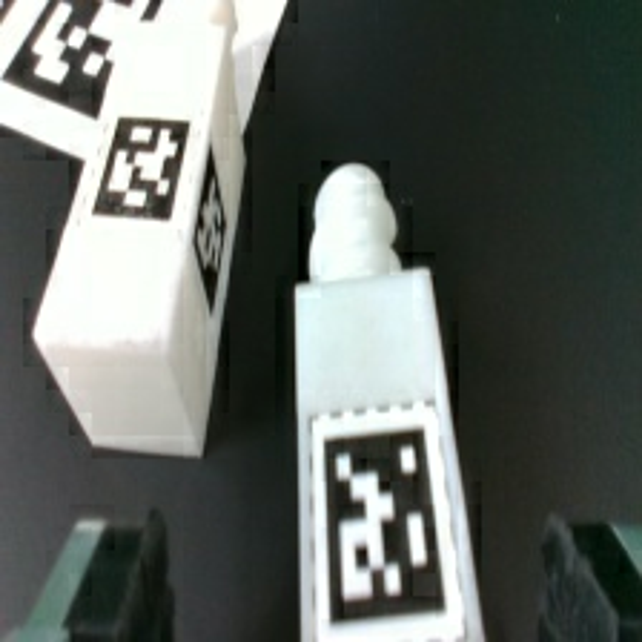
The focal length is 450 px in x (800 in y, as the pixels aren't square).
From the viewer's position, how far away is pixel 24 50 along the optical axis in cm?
17.6

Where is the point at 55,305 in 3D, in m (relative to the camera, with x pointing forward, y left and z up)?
(0.099, 0.059, 0.001)

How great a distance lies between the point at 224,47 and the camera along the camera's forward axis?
13.1 cm

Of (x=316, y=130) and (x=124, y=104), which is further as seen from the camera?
(x=316, y=130)

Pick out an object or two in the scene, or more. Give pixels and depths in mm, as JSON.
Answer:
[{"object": "white leg", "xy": [371, 431], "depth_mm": 86}]

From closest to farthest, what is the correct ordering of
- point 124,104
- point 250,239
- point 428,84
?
point 124,104
point 250,239
point 428,84

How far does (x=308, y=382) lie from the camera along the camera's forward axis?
89 mm

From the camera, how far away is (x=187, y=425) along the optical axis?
0.11 m

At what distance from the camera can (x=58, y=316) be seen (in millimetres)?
98

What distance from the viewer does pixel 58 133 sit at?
16.0cm

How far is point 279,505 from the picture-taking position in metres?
0.12

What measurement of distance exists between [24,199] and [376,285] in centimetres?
12.6

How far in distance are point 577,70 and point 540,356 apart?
77 mm

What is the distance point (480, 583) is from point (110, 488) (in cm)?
9.3

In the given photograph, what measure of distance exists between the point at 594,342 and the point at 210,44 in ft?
0.39

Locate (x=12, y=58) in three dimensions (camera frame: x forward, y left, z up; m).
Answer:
(0.174, 0.121, 0.056)

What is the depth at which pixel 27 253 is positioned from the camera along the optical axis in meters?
0.14

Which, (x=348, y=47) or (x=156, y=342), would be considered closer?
(x=156, y=342)
